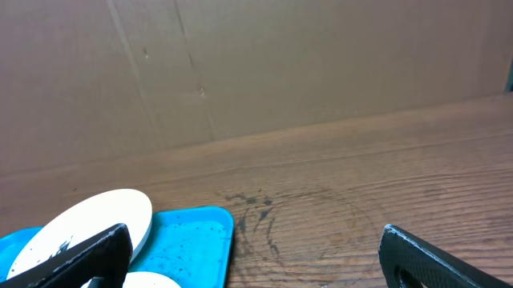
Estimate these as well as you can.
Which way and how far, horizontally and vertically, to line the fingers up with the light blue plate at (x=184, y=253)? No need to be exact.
4 in left, 8 in down

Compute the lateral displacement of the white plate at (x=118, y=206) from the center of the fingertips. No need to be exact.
9 in left

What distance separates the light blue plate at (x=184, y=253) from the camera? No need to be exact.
13 in

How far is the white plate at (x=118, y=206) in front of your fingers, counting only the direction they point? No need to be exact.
10 in

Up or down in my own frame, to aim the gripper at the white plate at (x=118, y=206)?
down

